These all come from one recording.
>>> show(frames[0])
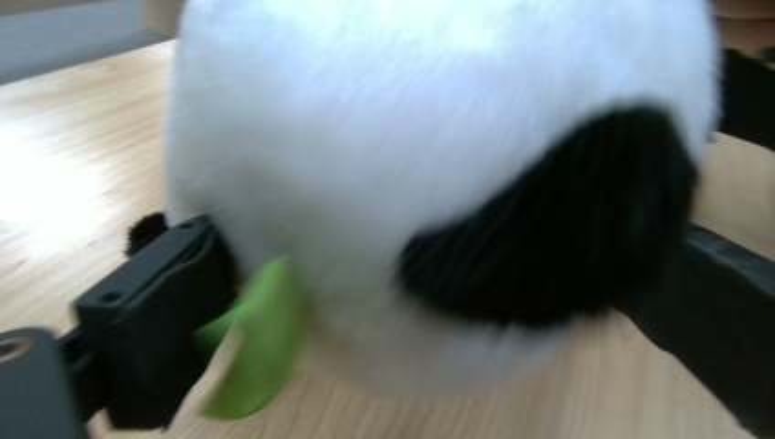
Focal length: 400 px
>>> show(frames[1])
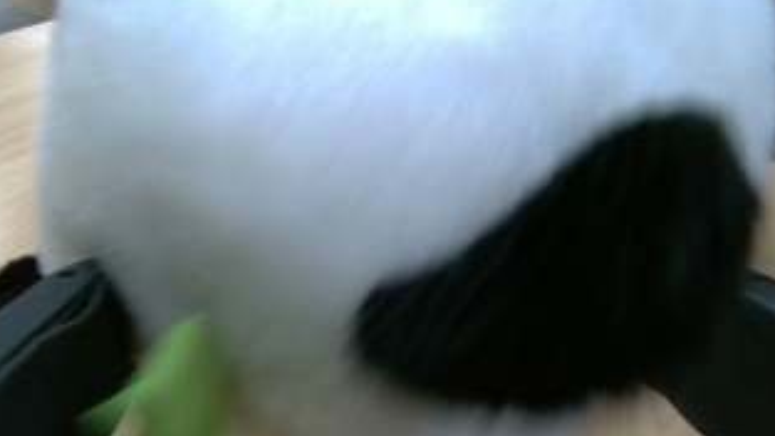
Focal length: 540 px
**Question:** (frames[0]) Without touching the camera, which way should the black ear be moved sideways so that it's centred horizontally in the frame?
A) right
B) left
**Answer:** B)

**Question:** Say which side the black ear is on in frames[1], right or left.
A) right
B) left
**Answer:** A)

